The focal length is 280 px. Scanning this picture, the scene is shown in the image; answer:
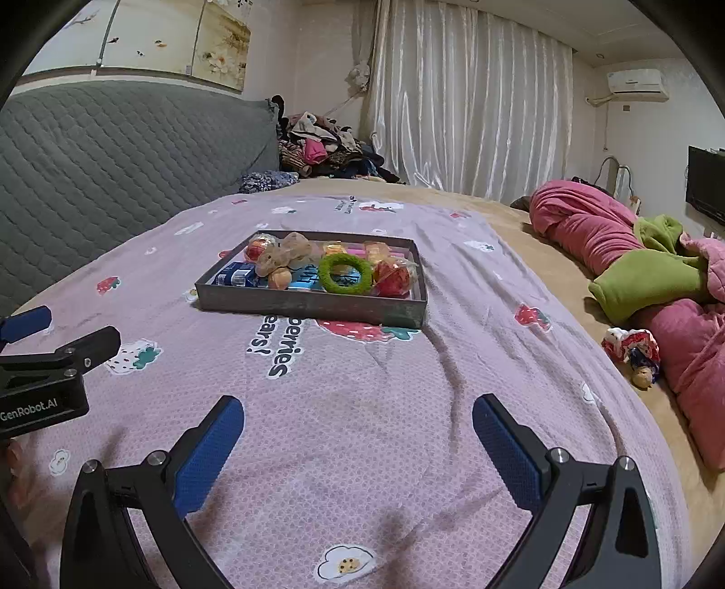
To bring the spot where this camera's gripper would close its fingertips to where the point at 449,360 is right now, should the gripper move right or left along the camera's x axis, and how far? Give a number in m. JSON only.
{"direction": "right", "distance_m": 0.086}

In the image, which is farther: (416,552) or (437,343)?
(437,343)

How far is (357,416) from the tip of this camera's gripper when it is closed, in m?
0.080

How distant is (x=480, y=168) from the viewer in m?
2.244

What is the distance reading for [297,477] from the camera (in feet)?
0.498

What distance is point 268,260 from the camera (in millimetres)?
364

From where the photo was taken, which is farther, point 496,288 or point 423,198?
point 423,198

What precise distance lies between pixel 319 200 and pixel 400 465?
0.850 m

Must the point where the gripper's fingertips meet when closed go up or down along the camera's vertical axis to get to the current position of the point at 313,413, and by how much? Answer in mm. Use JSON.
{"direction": "down", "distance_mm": 36}

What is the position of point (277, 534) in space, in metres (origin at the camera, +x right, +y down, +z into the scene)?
(-0.047, 0.123, 0.117)

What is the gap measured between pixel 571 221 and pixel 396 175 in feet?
6.418

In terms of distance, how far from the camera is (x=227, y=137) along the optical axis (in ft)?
3.328

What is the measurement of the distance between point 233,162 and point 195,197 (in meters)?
0.349

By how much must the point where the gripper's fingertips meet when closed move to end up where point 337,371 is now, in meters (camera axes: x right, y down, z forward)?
(-0.020, 0.012, 0.114)

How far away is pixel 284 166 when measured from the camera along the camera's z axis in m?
1.627

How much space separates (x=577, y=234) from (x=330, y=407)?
83.4cm

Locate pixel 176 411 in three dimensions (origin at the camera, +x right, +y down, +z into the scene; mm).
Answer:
(-151, 77, 184)

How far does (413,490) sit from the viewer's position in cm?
15.0

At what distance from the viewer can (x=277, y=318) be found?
0.326 m

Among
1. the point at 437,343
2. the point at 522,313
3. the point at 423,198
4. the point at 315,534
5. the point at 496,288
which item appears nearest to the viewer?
the point at 315,534

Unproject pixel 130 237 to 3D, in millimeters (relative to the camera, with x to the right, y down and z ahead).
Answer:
(-681, -236, 594)

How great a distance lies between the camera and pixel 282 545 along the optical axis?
11.2 centimetres

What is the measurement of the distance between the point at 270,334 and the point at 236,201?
0.752 metres

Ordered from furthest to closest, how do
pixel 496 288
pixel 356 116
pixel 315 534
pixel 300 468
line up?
pixel 356 116 > pixel 496 288 > pixel 300 468 > pixel 315 534

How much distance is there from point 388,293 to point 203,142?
1.103 metres

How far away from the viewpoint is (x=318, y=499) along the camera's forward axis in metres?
0.140

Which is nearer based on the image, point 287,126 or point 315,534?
point 315,534
